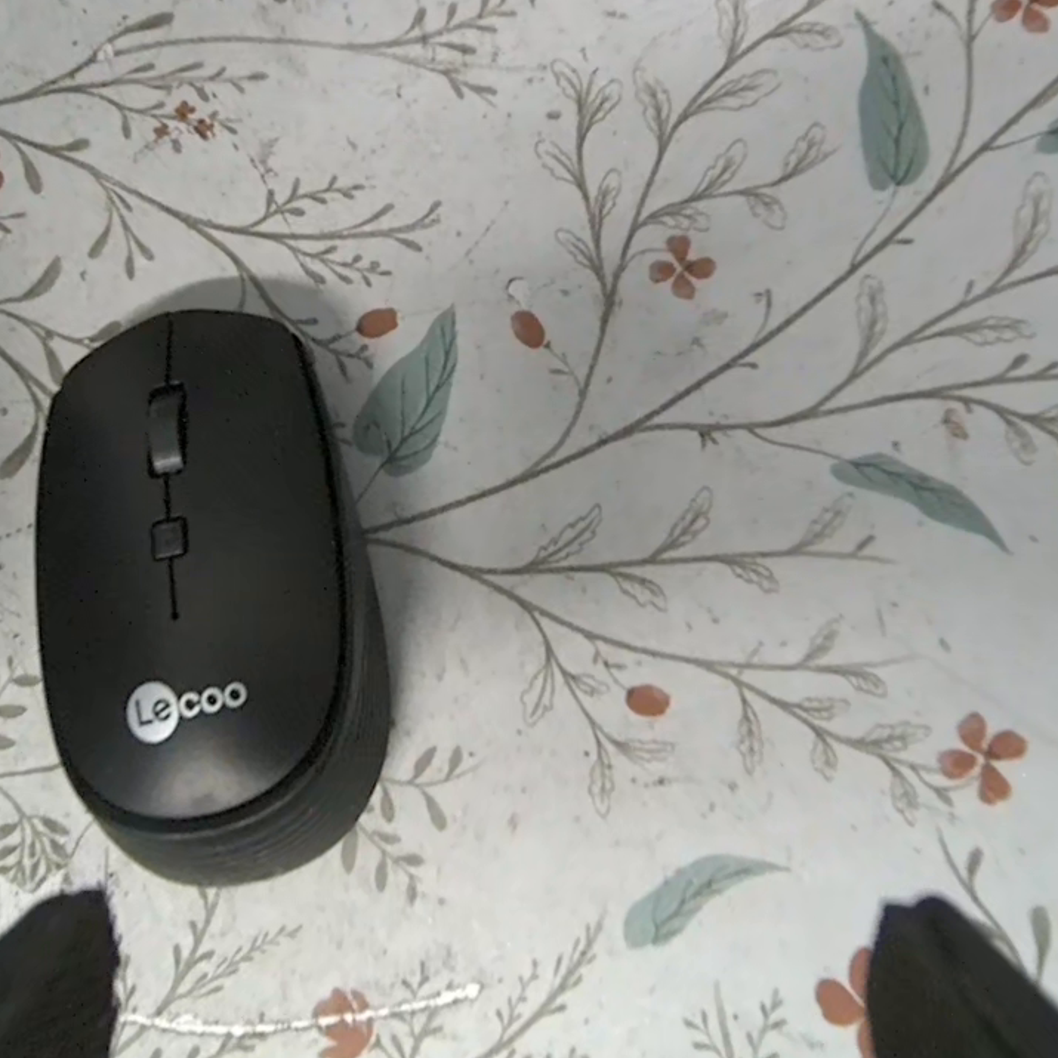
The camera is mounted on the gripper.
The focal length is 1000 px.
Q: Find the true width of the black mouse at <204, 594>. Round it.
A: ~6cm
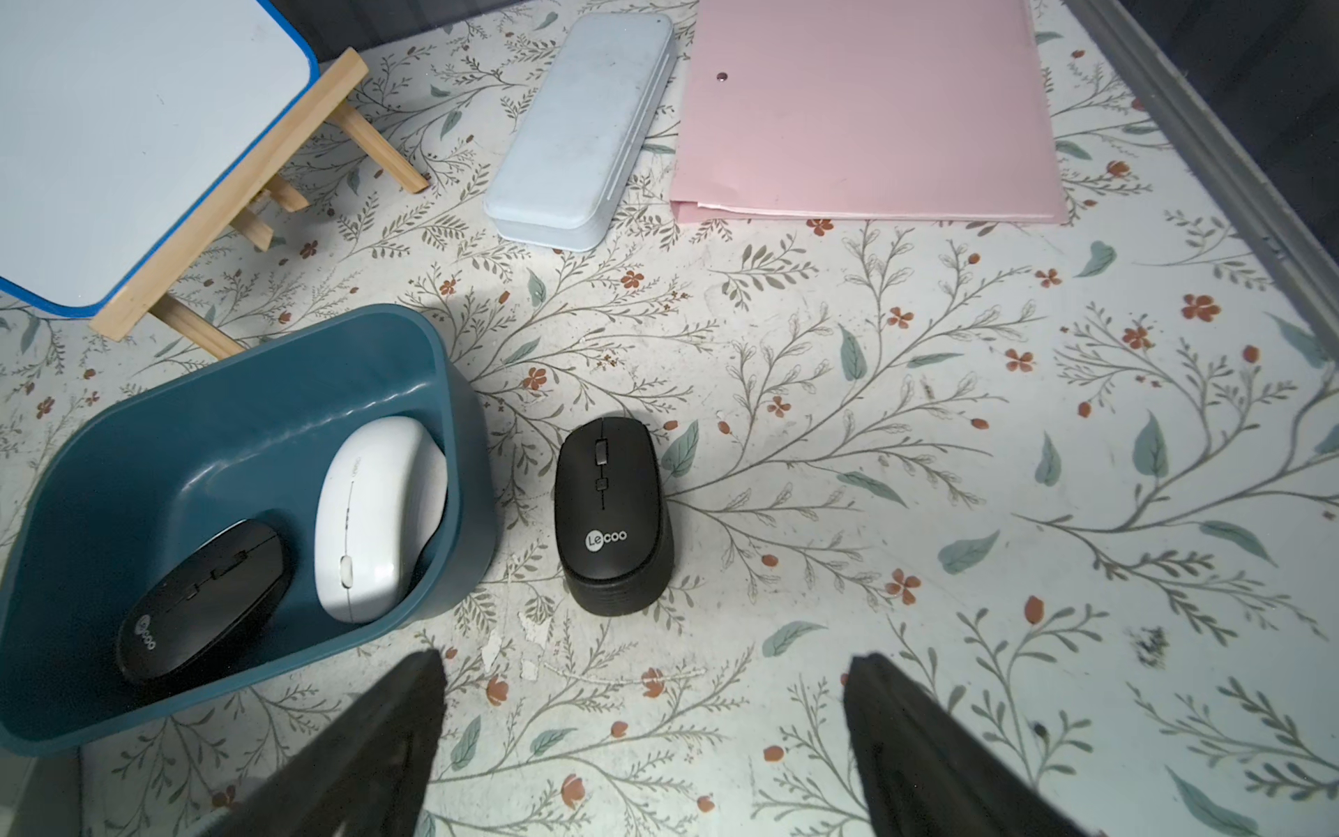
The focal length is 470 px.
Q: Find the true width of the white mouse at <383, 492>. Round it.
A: ~6cm
